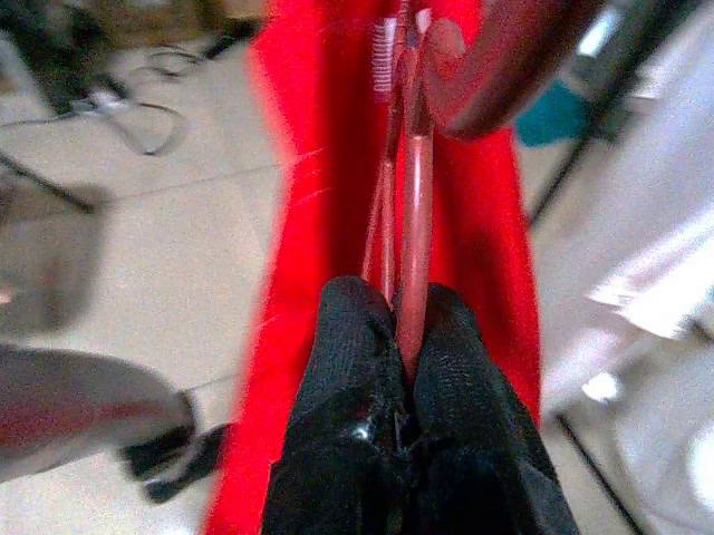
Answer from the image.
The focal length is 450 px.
Operator: In this picture, how far from the camera is pixel <81, 411>?
Robot: 0.375 metres.
Operator: What's the camera depth reading for pixel <359, 348>?
Robot: 0.067 metres.
Operator: Tell me the distance from the viewpoint to pixel <424, 284>.
Robot: 0.071 metres.
Operator: How far is pixel <686, 431> beyond pixel <422, 243> as seen from the camera?
Robot: 0.443 metres.
